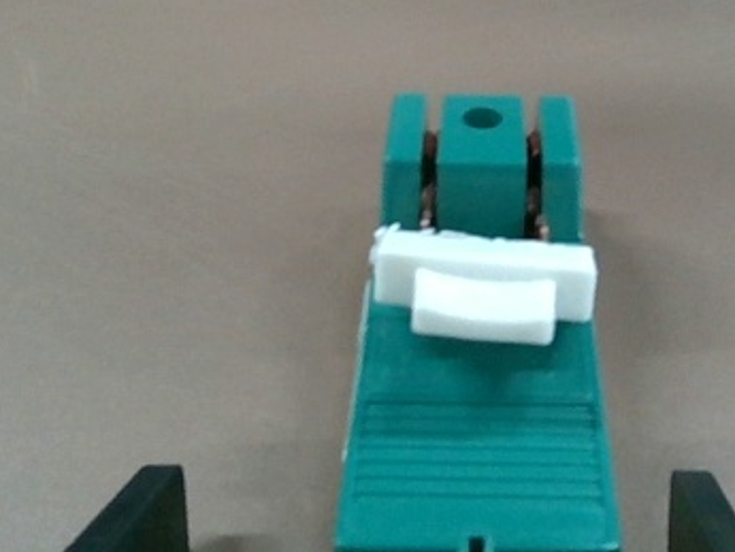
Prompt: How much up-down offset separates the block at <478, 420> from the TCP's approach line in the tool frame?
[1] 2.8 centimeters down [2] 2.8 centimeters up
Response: 2

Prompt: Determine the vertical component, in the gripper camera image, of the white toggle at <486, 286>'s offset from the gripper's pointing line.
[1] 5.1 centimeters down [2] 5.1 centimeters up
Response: 2

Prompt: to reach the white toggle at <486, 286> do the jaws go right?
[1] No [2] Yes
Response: 2

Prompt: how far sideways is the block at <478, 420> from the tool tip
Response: 1.0 centimeters to the right

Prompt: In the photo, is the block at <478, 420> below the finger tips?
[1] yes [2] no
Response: 2

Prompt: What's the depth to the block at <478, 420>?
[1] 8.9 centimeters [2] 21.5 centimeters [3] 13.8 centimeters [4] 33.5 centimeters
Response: 3

